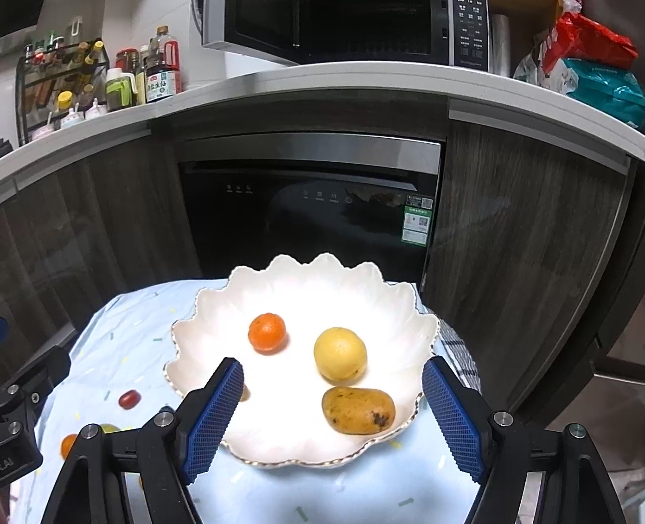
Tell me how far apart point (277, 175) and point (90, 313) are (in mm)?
527

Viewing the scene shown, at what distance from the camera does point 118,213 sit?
0.53 m

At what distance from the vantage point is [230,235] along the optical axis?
652 millimetres

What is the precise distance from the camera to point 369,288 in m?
0.36

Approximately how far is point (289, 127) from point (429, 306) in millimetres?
415

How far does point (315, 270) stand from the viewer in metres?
0.39

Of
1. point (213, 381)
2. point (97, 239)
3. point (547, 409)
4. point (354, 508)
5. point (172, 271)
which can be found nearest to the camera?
point (213, 381)

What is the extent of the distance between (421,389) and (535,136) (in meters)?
0.37

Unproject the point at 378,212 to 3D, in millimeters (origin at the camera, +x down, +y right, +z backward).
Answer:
(-83, 93, -468)

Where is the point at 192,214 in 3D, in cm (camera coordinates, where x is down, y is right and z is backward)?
(-12.6, -33.6, -68.0)

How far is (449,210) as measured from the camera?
412 millimetres

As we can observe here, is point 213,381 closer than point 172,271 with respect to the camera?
Yes

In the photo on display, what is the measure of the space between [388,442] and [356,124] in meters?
0.43

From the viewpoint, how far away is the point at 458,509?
154mm

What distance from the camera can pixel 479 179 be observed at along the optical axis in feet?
1.20

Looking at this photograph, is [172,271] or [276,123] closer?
[276,123]

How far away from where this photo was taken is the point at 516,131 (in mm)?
303

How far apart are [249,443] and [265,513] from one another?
0.07 metres

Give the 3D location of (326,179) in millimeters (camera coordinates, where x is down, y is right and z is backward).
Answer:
(-142, 7, -480)

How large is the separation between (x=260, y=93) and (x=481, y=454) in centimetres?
52.2

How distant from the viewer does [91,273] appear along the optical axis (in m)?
0.49

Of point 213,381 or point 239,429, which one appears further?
point 239,429

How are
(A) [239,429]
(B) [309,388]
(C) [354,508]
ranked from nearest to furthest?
(C) [354,508], (A) [239,429], (B) [309,388]
